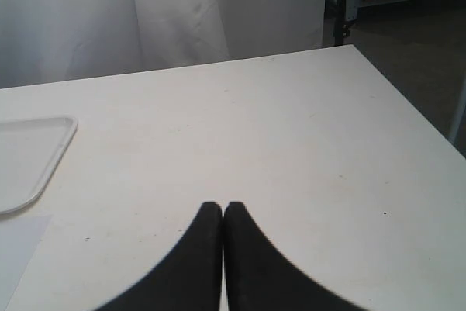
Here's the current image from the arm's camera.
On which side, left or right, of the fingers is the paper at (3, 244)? Left.
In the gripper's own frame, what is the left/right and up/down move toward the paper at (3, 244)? Left 20.2 cm, down 14.3 cm.
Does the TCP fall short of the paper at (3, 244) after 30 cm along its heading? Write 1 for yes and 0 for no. 0
